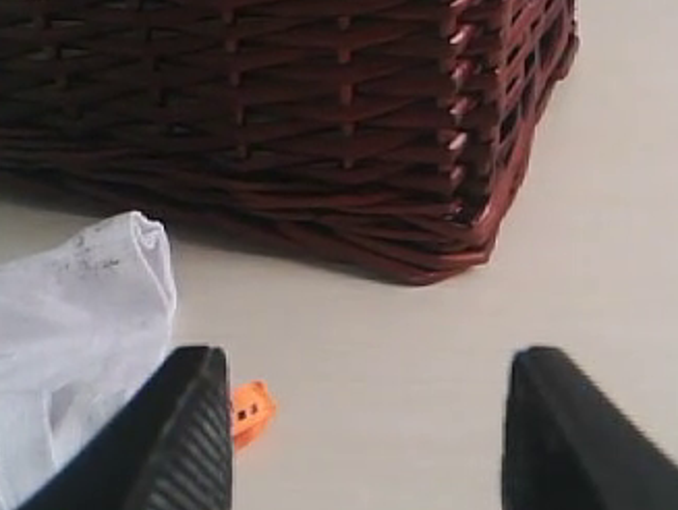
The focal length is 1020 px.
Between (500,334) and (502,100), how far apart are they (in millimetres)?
88

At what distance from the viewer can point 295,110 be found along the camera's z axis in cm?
38.4

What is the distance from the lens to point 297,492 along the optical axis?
338mm

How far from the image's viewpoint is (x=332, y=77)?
368mm

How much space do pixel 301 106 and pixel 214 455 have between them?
0.282m

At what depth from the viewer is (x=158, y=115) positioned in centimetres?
41.2

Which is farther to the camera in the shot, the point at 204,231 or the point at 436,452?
the point at 204,231

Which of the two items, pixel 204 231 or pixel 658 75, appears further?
pixel 658 75

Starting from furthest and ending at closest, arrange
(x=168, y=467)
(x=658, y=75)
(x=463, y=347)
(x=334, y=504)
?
(x=658, y=75) → (x=463, y=347) → (x=334, y=504) → (x=168, y=467)

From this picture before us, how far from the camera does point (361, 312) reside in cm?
39.9

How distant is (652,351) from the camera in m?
0.375

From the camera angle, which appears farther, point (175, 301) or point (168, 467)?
point (175, 301)

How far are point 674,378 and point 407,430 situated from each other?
0.315 feet

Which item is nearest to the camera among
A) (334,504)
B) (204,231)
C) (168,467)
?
(168,467)

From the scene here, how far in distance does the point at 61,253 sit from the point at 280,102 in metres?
0.097

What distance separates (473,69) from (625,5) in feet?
0.876

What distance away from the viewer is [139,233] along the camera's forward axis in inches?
14.70

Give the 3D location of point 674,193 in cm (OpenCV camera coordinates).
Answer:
(14.6, -2.7, 44.3)

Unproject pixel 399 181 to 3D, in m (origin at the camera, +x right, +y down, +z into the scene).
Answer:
(0.023, -0.028, 0.388)

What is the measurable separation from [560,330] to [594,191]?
89 mm

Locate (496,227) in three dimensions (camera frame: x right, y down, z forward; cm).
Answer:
(6.4, -1.1, 41.7)

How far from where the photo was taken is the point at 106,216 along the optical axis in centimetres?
45.7

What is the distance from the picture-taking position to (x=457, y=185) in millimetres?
383
